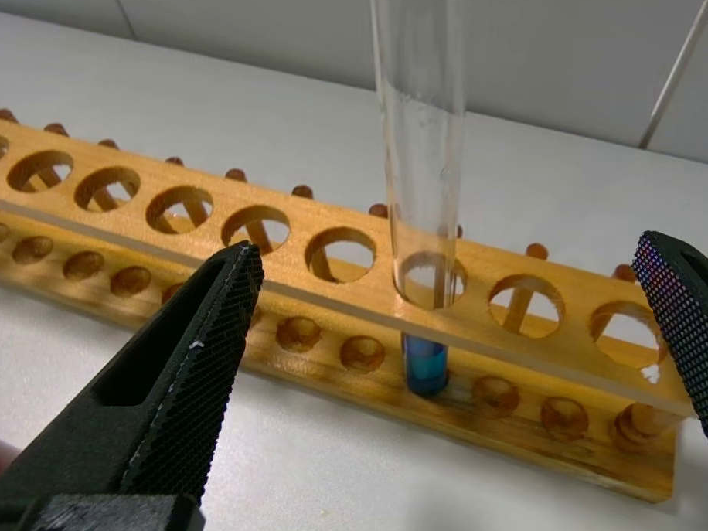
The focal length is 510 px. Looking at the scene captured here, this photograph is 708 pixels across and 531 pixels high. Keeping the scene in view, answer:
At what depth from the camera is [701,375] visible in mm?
89

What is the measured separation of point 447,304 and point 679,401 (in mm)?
67

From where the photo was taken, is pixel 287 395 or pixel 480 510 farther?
pixel 287 395

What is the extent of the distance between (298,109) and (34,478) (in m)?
0.313

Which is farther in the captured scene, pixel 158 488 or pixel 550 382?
pixel 550 382

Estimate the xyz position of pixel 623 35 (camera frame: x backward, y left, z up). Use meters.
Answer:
(-0.262, -0.148, 0.127)

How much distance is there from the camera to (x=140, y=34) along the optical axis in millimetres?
428

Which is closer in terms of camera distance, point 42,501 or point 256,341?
point 42,501

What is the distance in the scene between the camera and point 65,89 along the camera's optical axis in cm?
38.8

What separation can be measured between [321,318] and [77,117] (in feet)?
0.826

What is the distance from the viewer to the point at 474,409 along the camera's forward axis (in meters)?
0.201

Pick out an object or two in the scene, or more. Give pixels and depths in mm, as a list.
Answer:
- wooden rack (144,181): 187 mm

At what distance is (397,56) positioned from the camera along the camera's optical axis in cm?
9.1

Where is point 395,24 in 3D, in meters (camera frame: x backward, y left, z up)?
(-0.086, -0.007, 0.041)

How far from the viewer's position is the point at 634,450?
0.599 ft

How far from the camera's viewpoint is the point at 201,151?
0.335 m

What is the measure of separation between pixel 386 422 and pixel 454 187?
0.130 meters

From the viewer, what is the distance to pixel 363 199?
29.8cm
